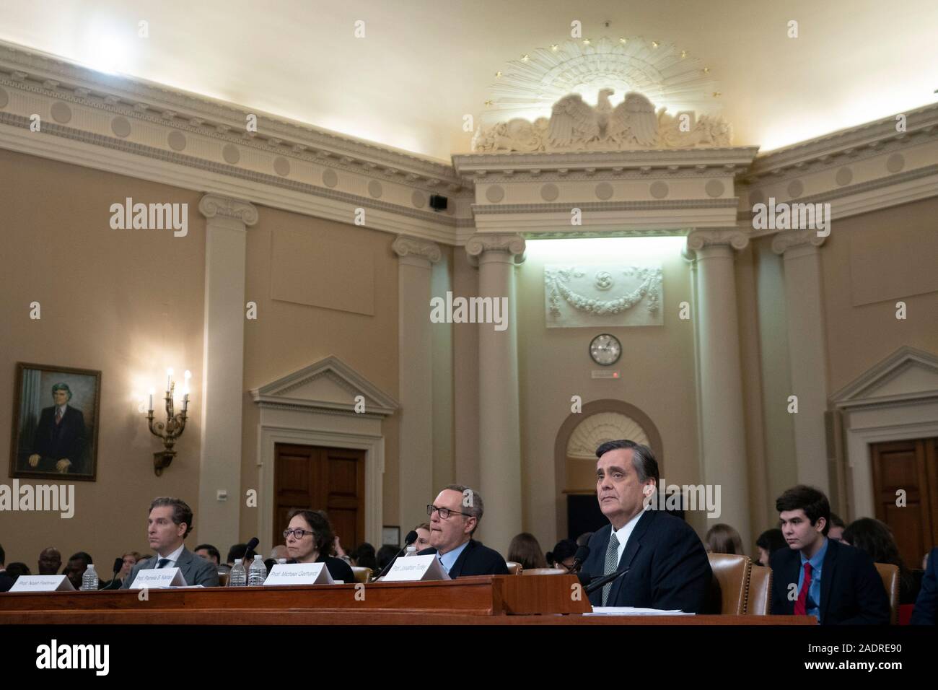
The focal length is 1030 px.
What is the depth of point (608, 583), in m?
3.133
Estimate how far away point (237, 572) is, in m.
5.387
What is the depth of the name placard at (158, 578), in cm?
439.1
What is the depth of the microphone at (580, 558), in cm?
378.8
